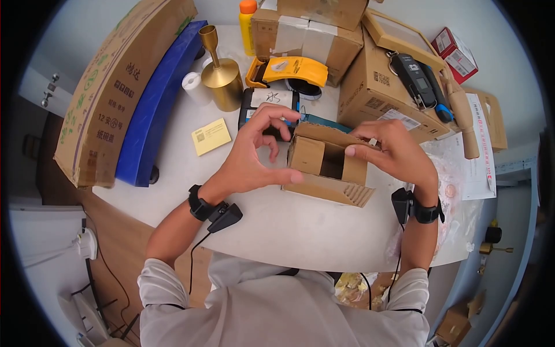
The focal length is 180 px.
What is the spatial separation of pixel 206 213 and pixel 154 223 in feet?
0.658

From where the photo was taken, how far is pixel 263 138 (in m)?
0.282

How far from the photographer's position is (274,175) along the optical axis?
0.209 m

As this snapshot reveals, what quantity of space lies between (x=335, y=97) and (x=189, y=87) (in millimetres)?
316

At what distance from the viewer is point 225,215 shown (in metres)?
0.287

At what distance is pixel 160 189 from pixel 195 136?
0.481 feet

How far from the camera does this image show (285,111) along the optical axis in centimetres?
21.8

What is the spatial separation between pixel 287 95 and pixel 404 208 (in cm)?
28.9

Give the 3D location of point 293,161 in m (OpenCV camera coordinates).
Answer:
(0.021, -0.016, 0.259)

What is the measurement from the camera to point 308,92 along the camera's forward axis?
352mm

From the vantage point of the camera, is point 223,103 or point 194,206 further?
point 223,103

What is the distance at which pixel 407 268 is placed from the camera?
26.5 centimetres

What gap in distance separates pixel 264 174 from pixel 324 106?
0.242 meters

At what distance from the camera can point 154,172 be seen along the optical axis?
12.66 inches

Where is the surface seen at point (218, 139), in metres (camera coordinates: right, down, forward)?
(-0.122, -0.066, 0.337)

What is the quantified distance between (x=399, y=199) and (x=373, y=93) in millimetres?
170

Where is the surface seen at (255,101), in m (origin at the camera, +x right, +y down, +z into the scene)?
(-0.043, -0.130, 0.306)

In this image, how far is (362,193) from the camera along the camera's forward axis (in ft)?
0.761

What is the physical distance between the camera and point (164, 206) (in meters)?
0.339
